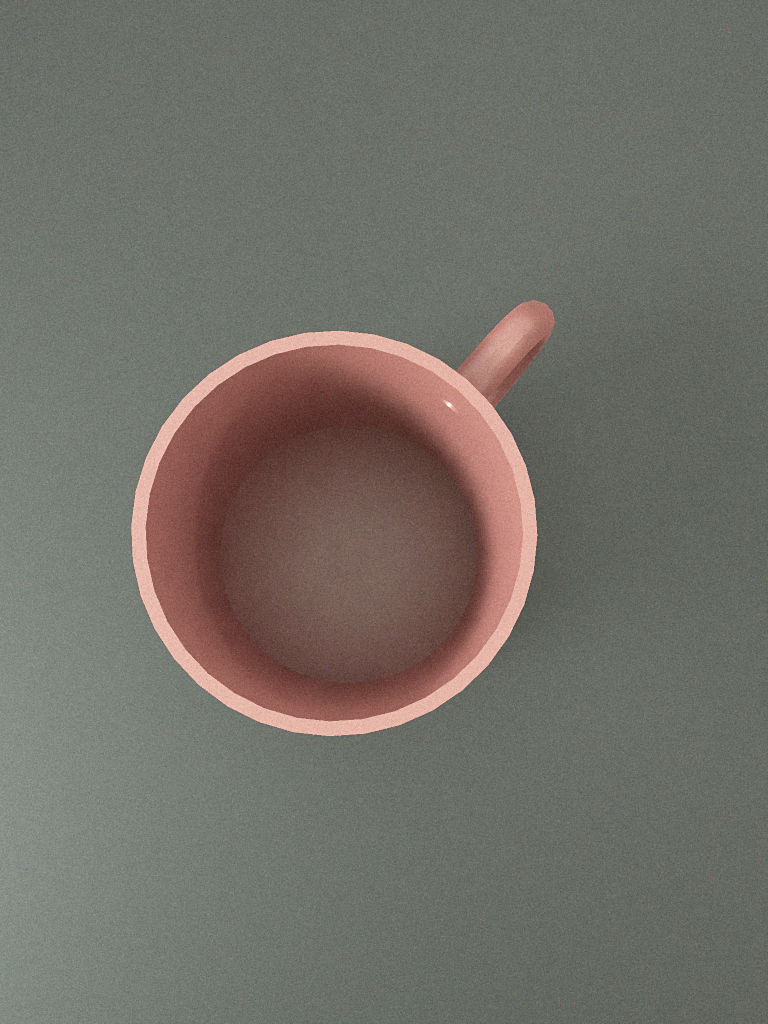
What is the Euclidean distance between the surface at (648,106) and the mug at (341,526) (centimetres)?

16.8

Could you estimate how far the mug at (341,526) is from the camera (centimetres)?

34.6

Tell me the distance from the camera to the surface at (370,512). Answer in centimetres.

34.6

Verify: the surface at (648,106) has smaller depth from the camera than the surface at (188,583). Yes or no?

no

